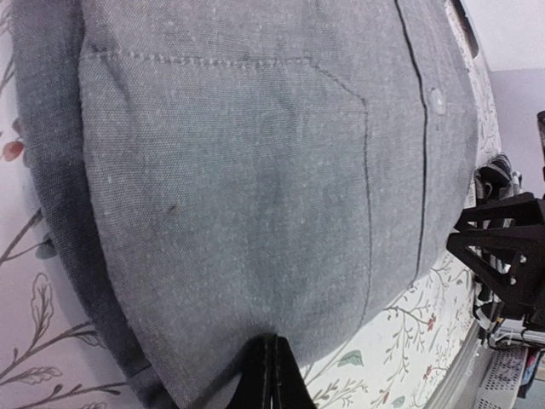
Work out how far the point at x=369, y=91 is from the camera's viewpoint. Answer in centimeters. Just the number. 9.8
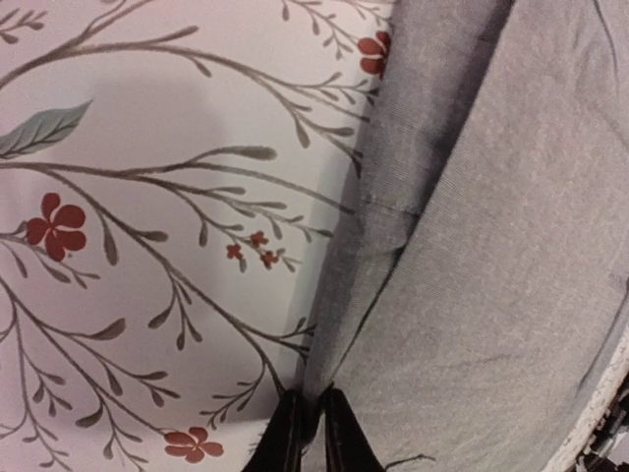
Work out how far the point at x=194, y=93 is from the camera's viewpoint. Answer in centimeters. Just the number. 6.6
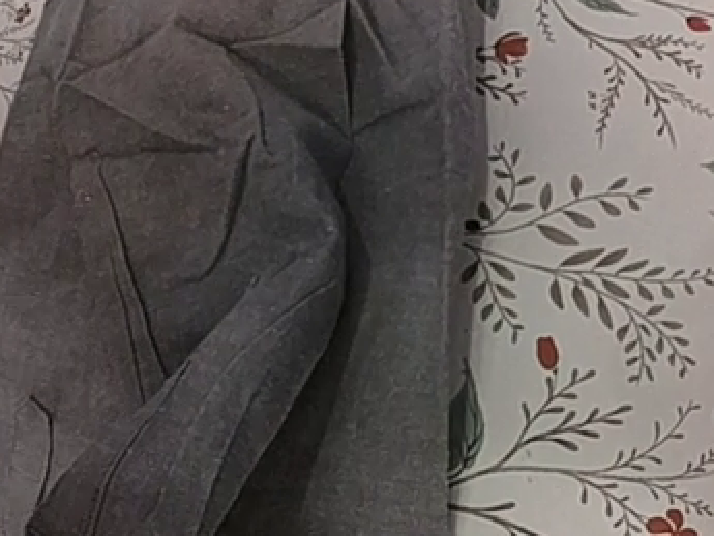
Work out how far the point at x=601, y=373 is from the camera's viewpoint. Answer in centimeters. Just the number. 18.6
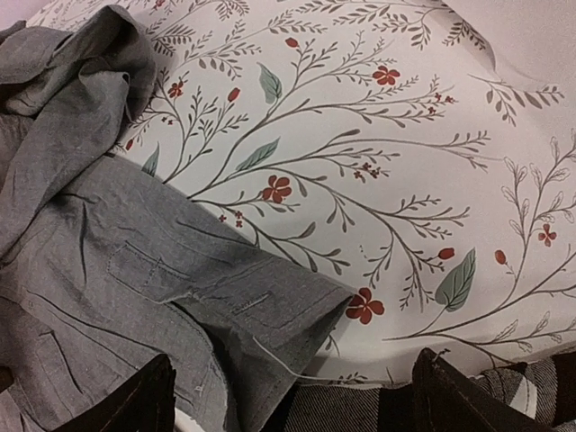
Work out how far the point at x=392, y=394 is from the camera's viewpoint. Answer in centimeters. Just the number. 11.6
